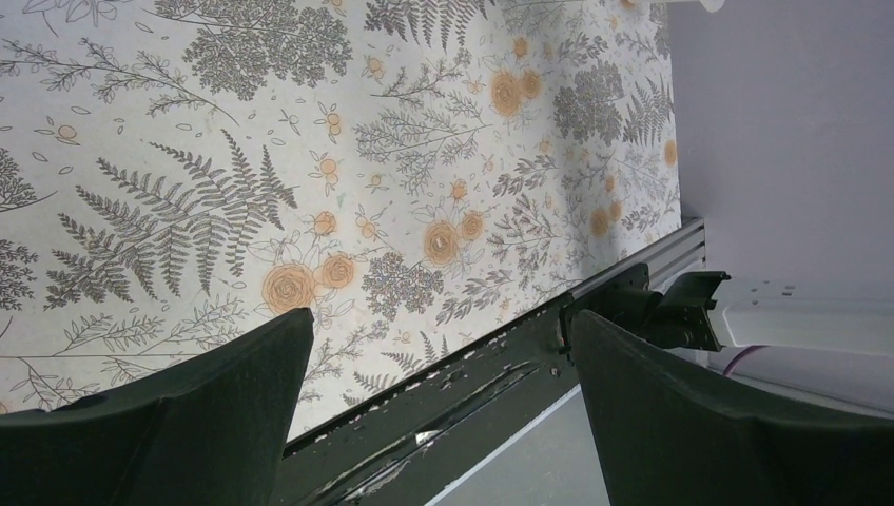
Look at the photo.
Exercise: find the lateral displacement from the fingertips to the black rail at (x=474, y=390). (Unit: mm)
Roughly 28 millimeters to the right.
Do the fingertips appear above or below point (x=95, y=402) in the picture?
In the picture, the fingertips are above point (x=95, y=402).
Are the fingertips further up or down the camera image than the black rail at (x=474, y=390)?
In the camera image, the fingertips appear further up.
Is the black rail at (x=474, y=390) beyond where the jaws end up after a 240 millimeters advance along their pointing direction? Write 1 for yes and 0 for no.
0
